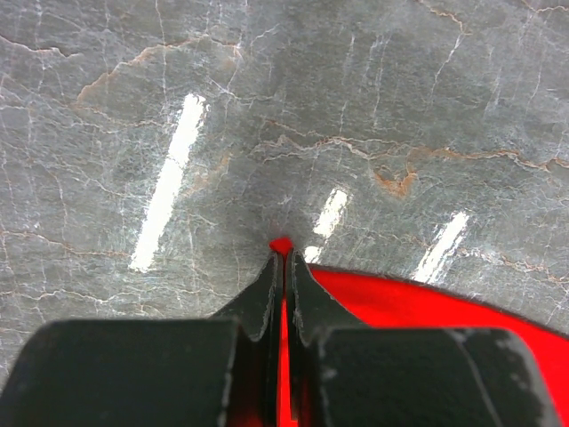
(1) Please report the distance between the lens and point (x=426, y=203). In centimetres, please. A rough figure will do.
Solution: 15 cm
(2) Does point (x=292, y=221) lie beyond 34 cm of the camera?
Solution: No
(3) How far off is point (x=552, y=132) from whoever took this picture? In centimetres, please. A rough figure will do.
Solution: 14 cm
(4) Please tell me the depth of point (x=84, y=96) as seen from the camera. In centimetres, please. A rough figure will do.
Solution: 12 cm
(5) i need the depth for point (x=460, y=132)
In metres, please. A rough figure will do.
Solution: 0.14 m
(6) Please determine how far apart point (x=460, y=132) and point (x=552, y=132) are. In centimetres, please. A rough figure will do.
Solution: 4 cm
